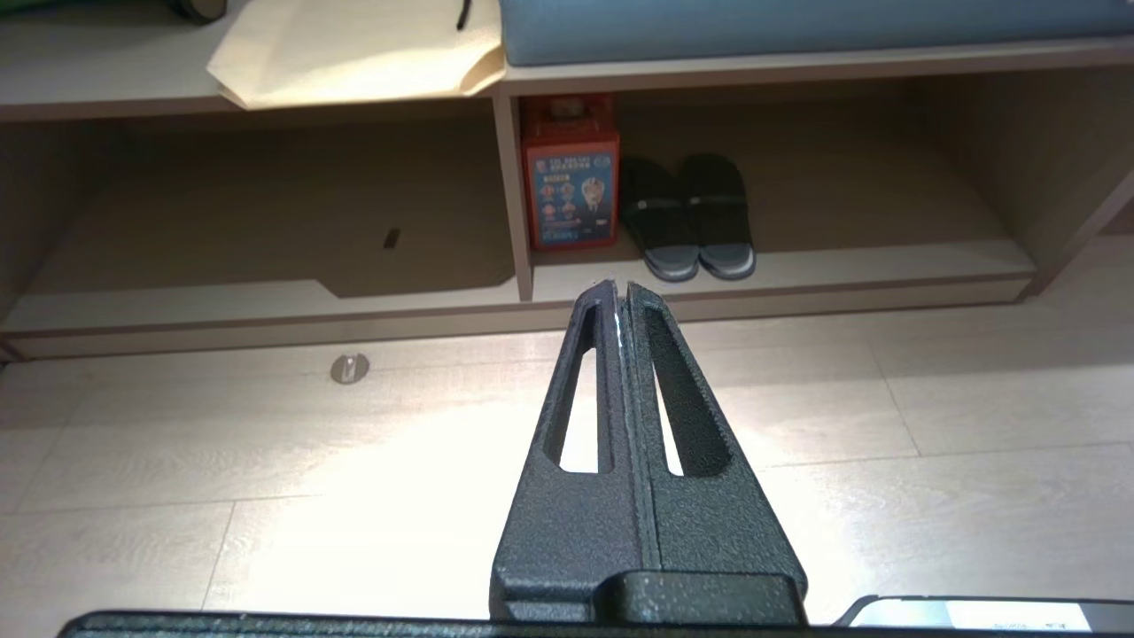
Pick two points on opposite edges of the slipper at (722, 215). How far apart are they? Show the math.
Actual size: about 9.7 cm
Endpoints: (691, 224), (747, 209)
Apparent size = sqrt((747 - 691)^2 + (224 - 209)^2) = 58 px
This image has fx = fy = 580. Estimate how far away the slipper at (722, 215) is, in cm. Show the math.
Depth = focal length * actual size / apparent size = 580 * 9.7 / 58 = 97.0 cm
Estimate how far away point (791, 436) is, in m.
0.797
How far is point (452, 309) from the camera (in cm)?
86.4
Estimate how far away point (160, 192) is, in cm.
102.9
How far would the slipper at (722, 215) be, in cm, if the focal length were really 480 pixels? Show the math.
Depth = focal length * actual size / apparent size = 480 * 9.7 / 58 = 80.3 cm
